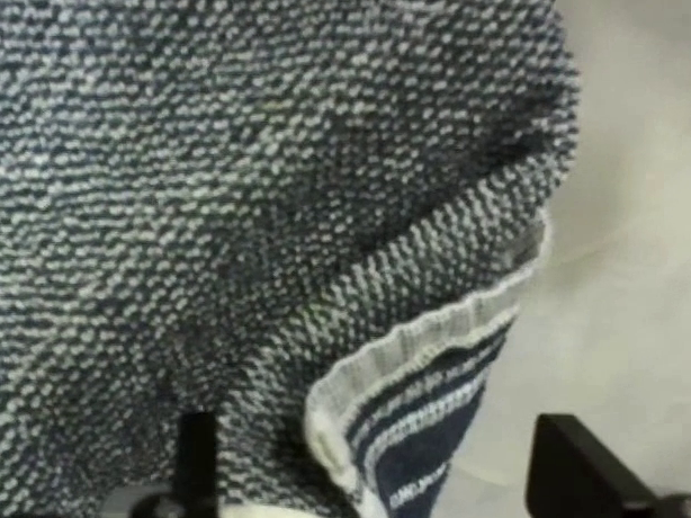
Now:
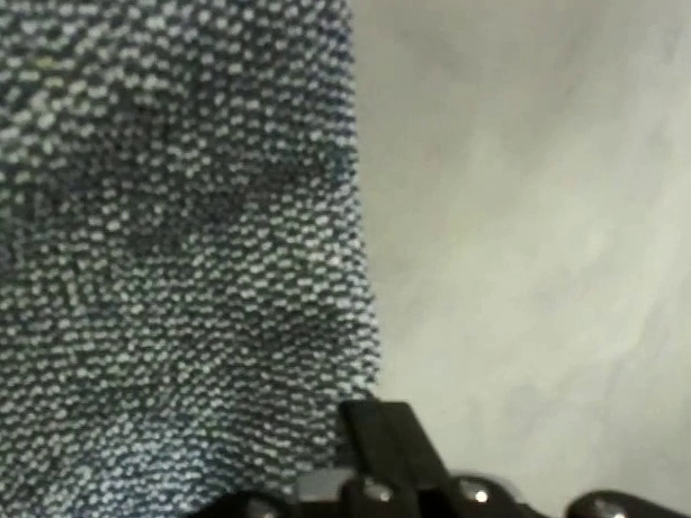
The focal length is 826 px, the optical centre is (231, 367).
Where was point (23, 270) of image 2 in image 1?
[265, 268]
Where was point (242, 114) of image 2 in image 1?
[447, 124]
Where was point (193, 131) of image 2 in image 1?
[401, 144]
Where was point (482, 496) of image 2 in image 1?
on the gripper
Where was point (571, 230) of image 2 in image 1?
out of view
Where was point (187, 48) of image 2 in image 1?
[390, 78]
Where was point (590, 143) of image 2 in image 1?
out of view
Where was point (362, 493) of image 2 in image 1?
on the gripper
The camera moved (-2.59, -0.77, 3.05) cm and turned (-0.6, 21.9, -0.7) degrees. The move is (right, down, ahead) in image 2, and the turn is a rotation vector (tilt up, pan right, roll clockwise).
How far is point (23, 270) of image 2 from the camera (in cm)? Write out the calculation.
Same point in image 1: (265, 268)
Lens distortion: small
With the camera's turn undone = (265, 268) rotated by (0.6, -21.9, 0.7) degrees = (-61, 251)
Disparity in x = -61 − 23 = -84 px
Pixels from centre = -61 − 231 = -292 px
Depth = (focal length × move right − pixels from centre × move ahead) ÷ disparity = (826 × (-2.59) − (-292) × 3.05) ÷ (-84) = (-2139.34 − (-890.6)) ÷ (-84) = -1248.74 ÷ (-84) = 14.9 cm
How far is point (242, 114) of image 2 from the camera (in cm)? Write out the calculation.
Same point in image 1: (447, 124)
Lens distortion: small
With the camera's turn undone = (447, 124) rotated by (0.6, -21.9, 0.7) degrees = (129, 121)
Disparity in x = 129 − 242 = -113 px
Pixels from centre = 129 − 231 = -102 px
Depth = (focal length × move right − pixels from centre × move ahead) ÷ disparity = (826 × (-2.59) − (-102) × 3.05) ÷ (-113) = (-2139.34 − (-311.1)) ÷ (-113) = -1828.24 ÷ (-113) = 16.2 cm
